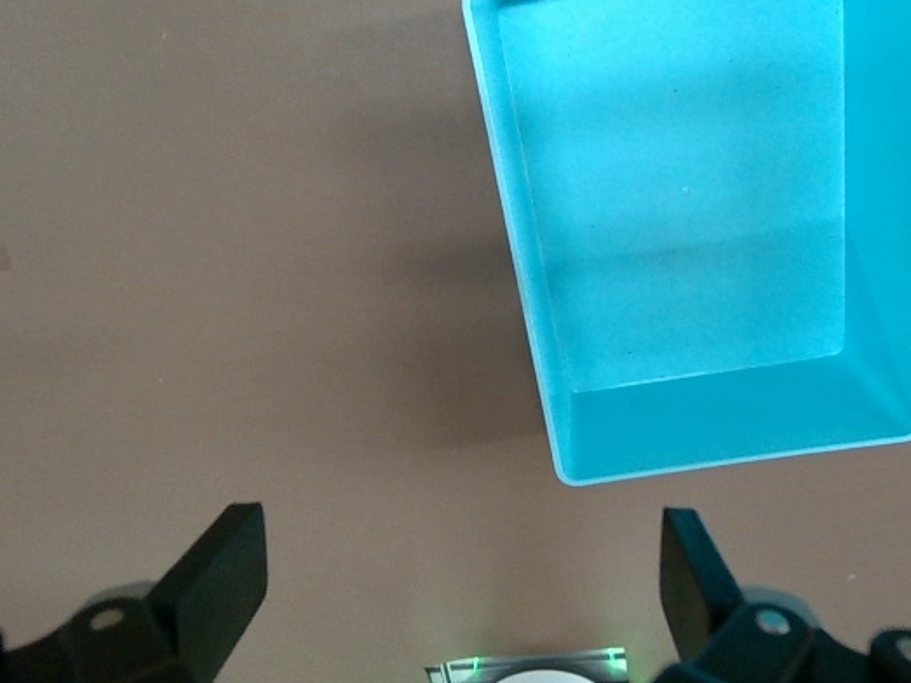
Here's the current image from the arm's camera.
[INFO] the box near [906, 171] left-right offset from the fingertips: Right 24.1 centimeters
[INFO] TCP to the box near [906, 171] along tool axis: 23.5 centimeters
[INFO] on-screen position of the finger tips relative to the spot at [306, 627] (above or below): Above
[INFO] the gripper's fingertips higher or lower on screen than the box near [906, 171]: Lower
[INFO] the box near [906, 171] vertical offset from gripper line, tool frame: Up 9.6 centimeters
